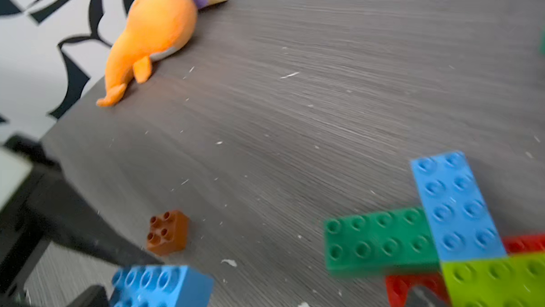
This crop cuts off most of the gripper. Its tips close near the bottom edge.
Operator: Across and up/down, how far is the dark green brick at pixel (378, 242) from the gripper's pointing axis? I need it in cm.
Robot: Right: 7.1 cm, down: 5.6 cm.
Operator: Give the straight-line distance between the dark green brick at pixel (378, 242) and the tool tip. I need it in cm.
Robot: Approximately 11.7 cm.
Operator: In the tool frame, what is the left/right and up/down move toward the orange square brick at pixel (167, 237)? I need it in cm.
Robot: Left: 9.0 cm, down: 12.5 cm.
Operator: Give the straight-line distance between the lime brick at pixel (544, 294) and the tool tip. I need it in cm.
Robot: Approximately 14.3 cm.
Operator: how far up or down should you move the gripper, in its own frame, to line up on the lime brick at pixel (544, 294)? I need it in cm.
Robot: Down: 4.2 cm.
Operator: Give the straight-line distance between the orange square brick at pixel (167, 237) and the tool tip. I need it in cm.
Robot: Approximately 21.3 cm.
